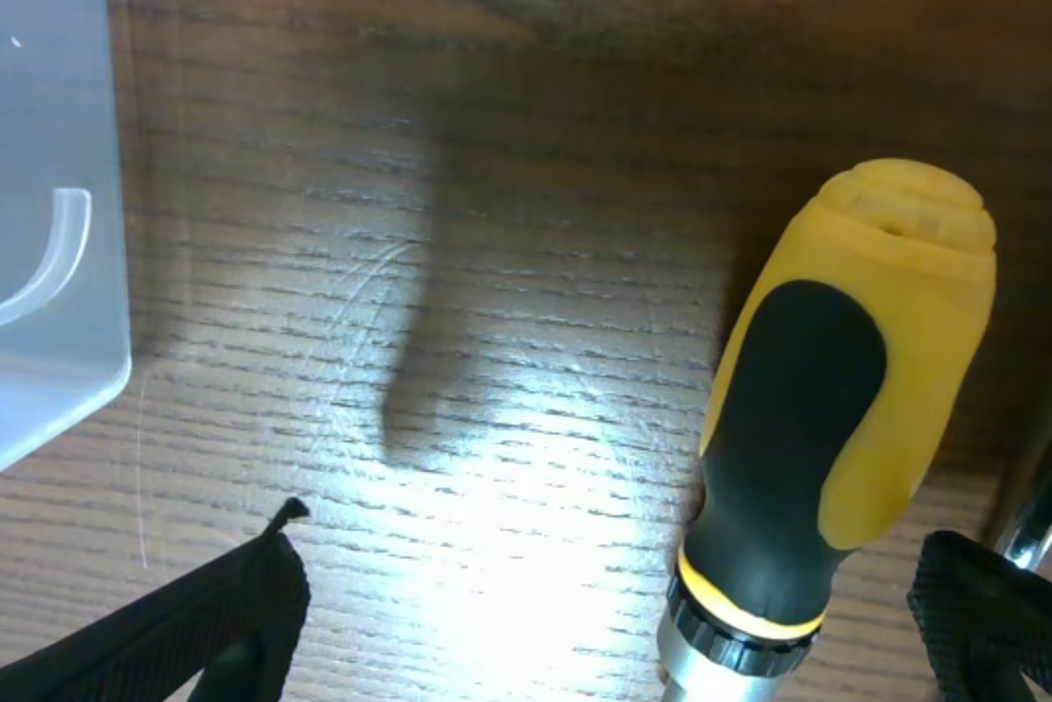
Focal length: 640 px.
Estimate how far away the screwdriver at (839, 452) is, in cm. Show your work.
Physical span ≈ 2.7 cm
Endpoints: (711, 401), (917, 484)
Span in the image = √((917 − 711)² + (484 − 401)²) = 222 px
Depth = focal length × physical span ÷ span in the image = 640 × 2.7 ÷ 222 = 7.8 cm
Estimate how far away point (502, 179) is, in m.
0.097
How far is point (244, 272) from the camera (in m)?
0.105
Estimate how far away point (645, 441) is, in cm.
11.0
